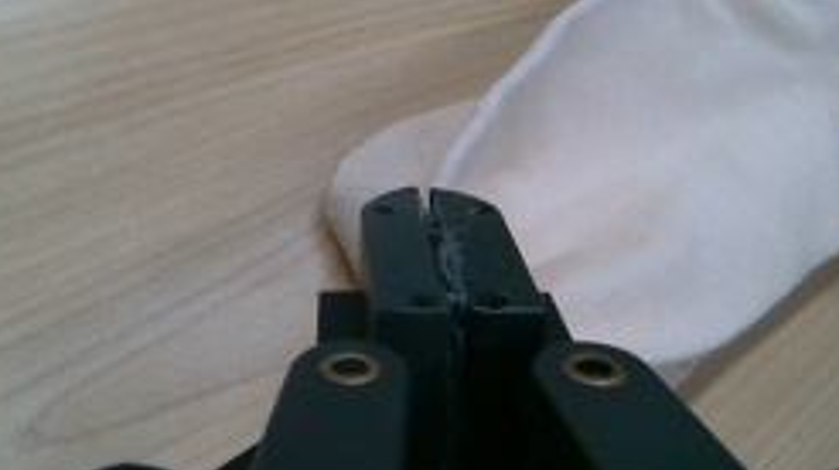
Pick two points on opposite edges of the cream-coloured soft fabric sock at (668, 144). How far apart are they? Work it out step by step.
True span ≈ 8.2 cm
Edges: (578, 1), (769, 303)
Span in pixels = √((769 − 578)² + (303 − 1)²) = 357 px
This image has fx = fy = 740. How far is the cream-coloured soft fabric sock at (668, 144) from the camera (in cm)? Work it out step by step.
Depth = focal length × true span ÷ span in pixels = 740 × 8.2 ÷ 357 = 17.0 cm
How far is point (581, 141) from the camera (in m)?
0.168
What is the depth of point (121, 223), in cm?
13.8
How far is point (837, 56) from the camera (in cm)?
19.1
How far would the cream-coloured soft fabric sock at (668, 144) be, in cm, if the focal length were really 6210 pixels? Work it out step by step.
Depth = focal length × true span ÷ span in pixels = 6210 × 8.2 ÷ 357 = 142.6 cm
